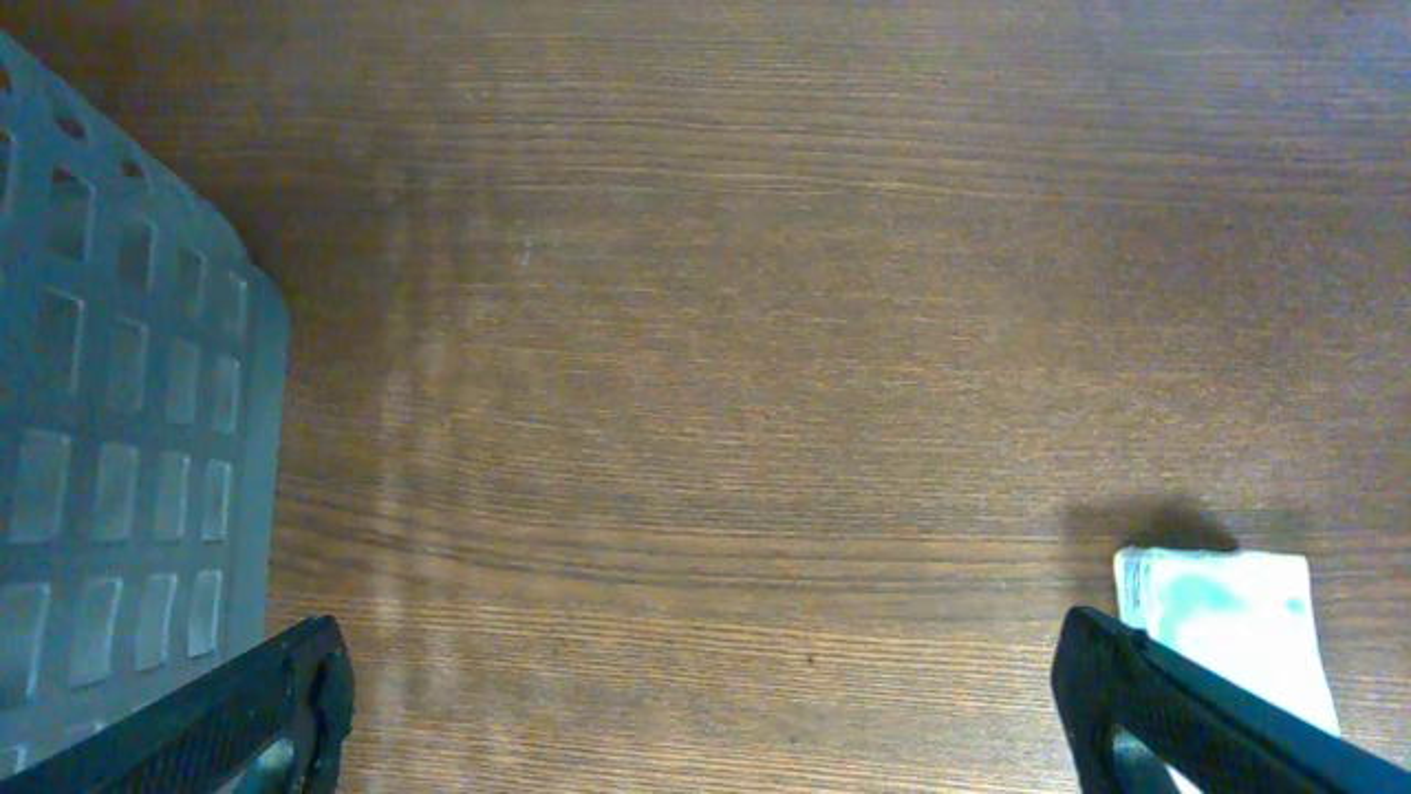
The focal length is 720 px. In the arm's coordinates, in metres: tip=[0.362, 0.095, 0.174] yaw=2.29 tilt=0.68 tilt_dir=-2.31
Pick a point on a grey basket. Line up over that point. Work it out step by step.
Grey basket: at (144, 318)
Spot straight below the gripper: (747, 591)
Gap right in the image: about -0.181 m
Gap up in the image: about 0.082 m
Image right, in the arm's axes = (cos(yaw), sin(yaw)) = (cos(2.29), sin(2.29)) = (-0.659, 0.752)
Image up, in the arm's axes = (-sin(yaw), cos(yaw)) = (-0.752, -0.659)
Move = gap right * image right + gap up * image up = -0.181 * (-0.659, 0.752) + 0.082 * (-0.752, -0.659) = (0.058, -0.190) m
Goal = tip + move = (0.362, 0.095) + (0.058, -0.190) = (0.420, -0.095) m
Distance to move = sqrt(0.058^2 + (-0.190)^2) = 0.199 m
Lined up already (within 0.02 m)? 0.199 >= 0.02, so no
